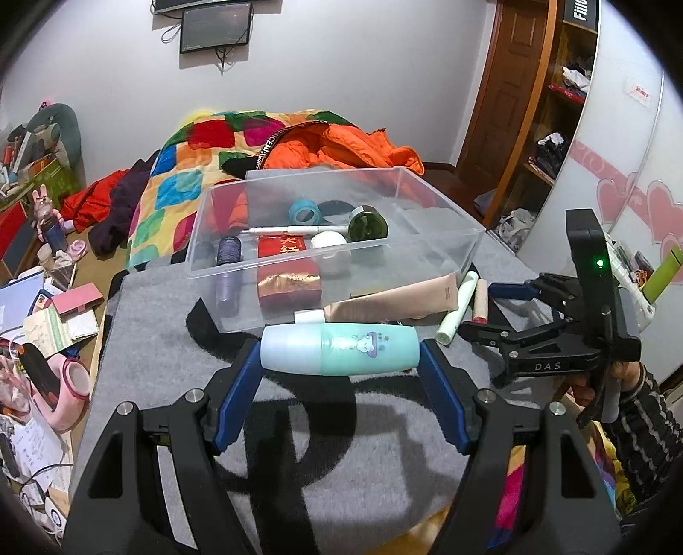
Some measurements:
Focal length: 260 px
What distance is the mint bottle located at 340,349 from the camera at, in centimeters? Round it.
Somewhere near 11 cm.
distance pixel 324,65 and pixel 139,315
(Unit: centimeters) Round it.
Somewhere around 177 cm.
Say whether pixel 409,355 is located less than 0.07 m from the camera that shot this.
no
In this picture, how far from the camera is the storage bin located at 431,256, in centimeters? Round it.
23 cm or so.
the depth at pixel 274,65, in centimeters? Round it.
That's 118 cm.
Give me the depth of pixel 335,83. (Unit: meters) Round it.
1.42 m, roughly.
